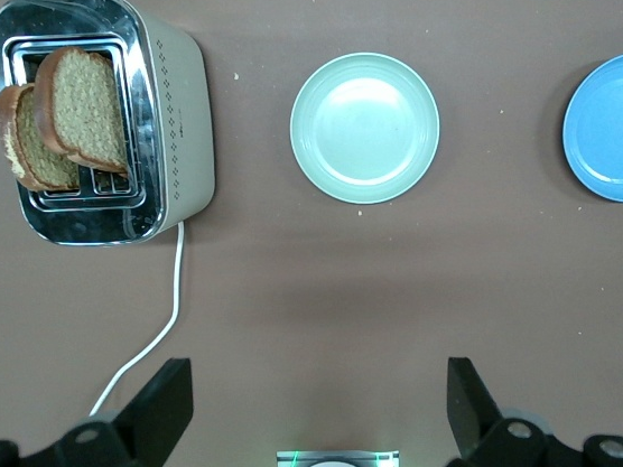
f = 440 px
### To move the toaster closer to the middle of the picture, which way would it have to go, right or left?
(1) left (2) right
2

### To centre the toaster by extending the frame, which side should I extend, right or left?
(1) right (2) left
2

